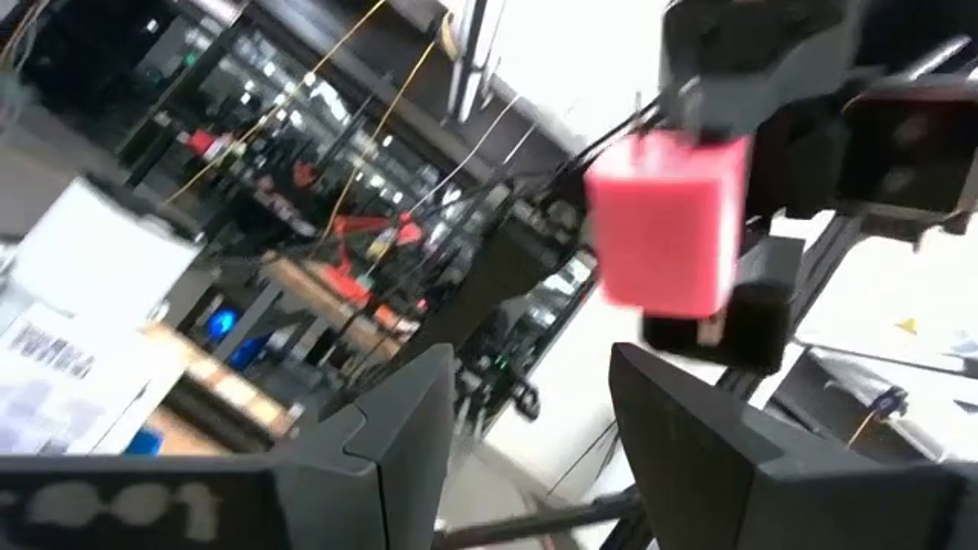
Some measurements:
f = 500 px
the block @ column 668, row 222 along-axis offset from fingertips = 3 centimetres
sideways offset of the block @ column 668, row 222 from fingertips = right: 4 centimetres
